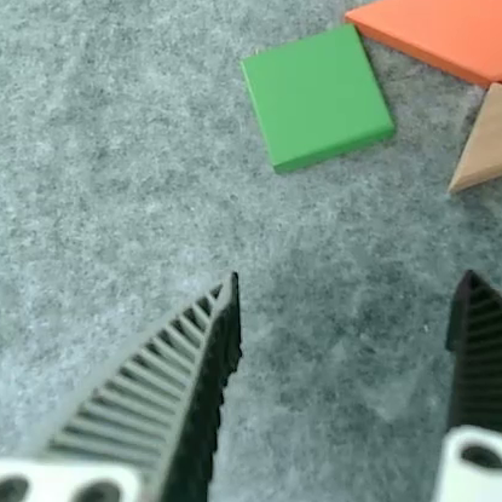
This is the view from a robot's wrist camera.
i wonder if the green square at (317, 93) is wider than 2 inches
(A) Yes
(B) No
(B)
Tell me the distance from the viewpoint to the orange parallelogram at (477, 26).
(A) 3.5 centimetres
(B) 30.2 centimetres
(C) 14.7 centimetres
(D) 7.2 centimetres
(C)
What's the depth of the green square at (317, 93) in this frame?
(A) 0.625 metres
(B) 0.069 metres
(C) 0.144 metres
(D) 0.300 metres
(C)
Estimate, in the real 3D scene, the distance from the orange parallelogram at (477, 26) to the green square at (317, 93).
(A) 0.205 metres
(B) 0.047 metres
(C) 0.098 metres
(B)
